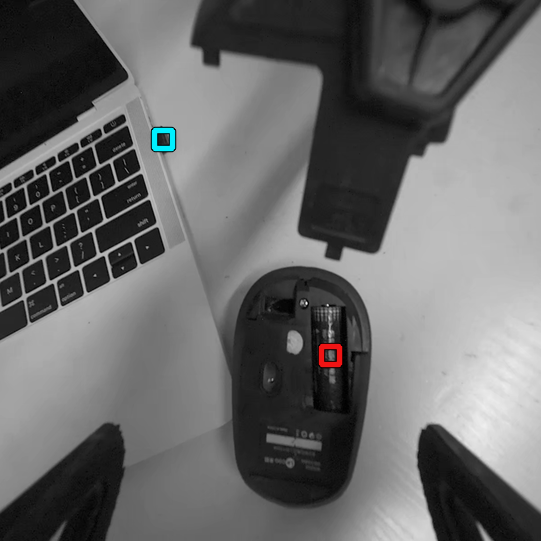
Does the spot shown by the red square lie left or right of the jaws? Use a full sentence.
To grasp the spot shown by the red square, the jaws have to slide right.
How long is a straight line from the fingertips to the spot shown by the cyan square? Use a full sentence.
The spot shown by the cyan square lies roughly 18.0 centimeters from the fingertips.
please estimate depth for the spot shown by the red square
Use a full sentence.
The estimated depth of the spot shown by the red square from the camera is 13.0 centimeters.
